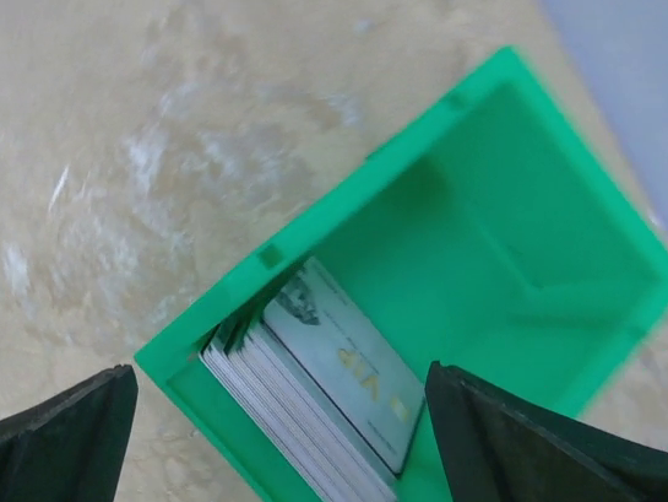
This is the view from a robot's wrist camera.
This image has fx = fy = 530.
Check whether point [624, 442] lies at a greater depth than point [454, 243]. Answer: No
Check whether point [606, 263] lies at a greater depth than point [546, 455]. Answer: Yes
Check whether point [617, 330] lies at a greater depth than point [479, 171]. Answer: No
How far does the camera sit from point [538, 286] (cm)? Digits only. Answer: 27.8
